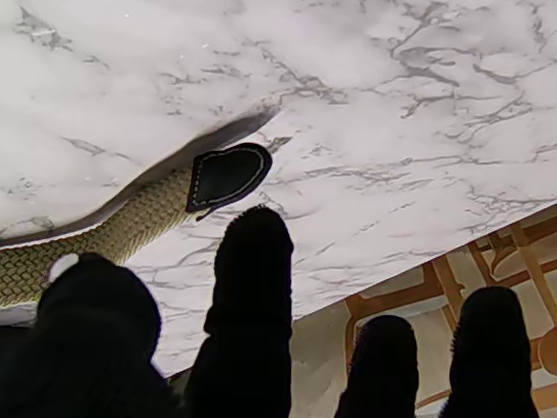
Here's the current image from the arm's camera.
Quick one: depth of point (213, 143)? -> Close to 255 millimeters.
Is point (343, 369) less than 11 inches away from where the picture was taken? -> No.
